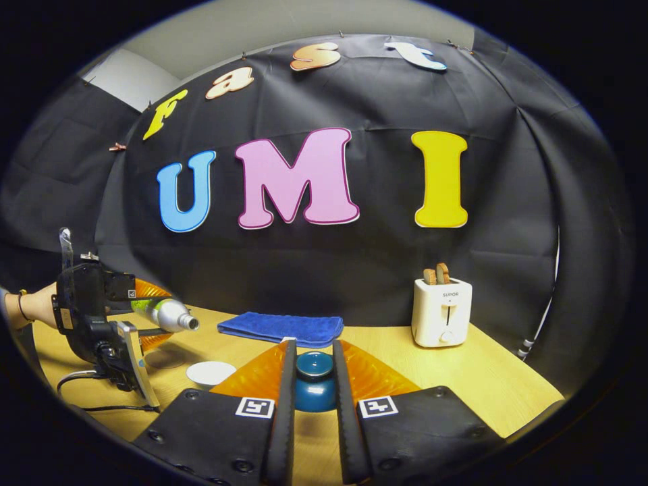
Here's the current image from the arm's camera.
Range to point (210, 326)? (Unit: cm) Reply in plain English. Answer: 58.4 centimeters or so.
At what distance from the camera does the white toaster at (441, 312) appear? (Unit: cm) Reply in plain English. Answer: It's roughly 37.2 centimeters from the lens.
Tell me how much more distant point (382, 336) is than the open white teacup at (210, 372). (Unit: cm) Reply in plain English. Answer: My estimate is 28.3 centimeters.
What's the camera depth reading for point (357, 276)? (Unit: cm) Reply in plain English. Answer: The depth is 60.0 centimeters.
